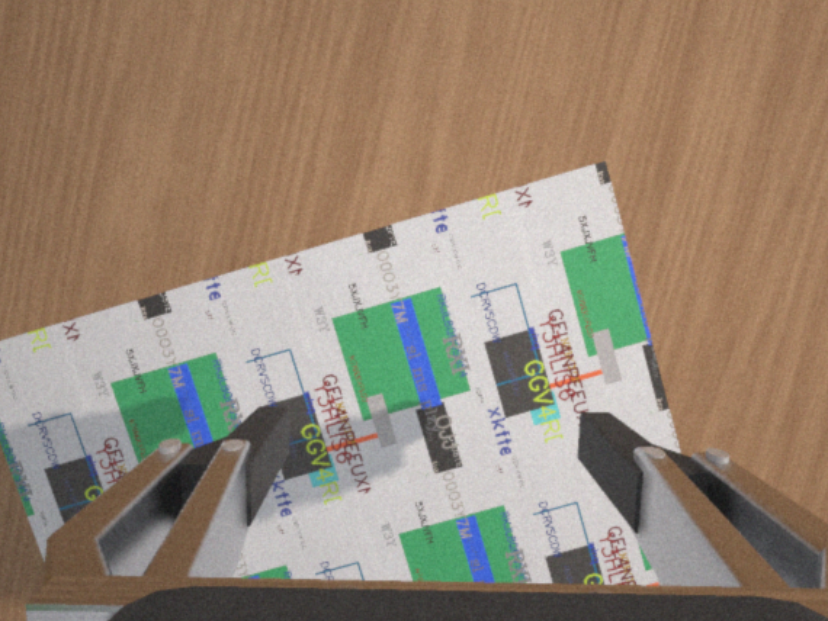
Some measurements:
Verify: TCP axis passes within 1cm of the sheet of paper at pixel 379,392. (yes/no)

no

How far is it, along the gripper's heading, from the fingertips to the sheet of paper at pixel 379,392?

about 6.1cm

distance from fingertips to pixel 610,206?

about 12.6cm

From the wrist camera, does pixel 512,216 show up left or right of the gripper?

right

